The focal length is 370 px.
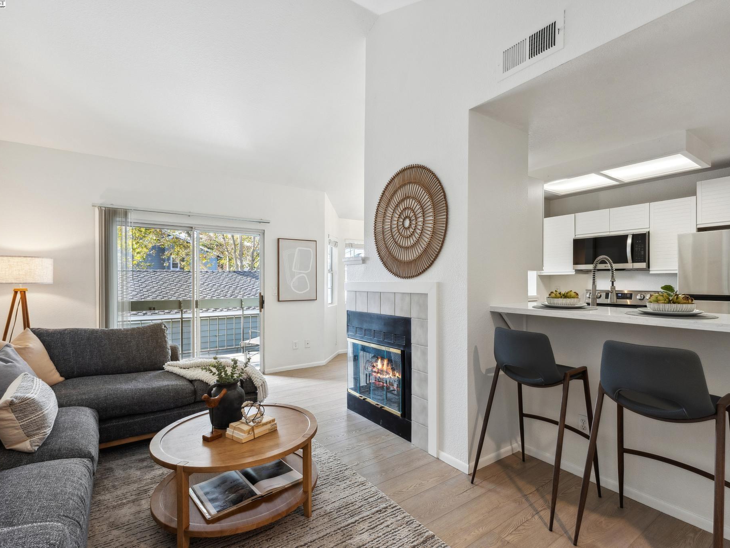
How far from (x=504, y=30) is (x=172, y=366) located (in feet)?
11.2

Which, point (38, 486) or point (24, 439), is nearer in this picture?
point (38, 486)

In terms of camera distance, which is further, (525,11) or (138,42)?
(138,42)

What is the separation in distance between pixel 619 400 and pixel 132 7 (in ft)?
12.7

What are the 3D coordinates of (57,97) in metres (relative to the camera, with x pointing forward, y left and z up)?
(3.27, 2.67, 1.53)

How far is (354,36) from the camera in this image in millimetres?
3356

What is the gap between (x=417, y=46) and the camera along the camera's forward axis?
2864mm

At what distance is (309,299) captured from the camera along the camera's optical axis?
5.36 metres

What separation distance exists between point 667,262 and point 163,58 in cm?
514

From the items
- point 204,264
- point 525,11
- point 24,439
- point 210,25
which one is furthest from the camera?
point 204,264

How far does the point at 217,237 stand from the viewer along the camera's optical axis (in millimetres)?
4747

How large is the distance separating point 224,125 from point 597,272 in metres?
4.68

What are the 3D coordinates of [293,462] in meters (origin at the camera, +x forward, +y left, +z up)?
(2.21, 0.42, -1.11)

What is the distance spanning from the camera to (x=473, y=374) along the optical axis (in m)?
2.42

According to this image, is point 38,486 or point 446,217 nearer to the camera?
point 38,486

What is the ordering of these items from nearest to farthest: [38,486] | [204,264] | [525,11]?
[38,486] → [525,11] → [204,264]

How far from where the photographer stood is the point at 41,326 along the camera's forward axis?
147 inches

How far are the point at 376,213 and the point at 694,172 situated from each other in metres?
3.44

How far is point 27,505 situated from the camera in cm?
131

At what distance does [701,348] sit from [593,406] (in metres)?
0.69

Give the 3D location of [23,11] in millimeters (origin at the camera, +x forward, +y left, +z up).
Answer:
(2612, 2366, 1823)

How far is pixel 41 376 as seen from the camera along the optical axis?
267cm

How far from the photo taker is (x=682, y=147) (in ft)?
9.17
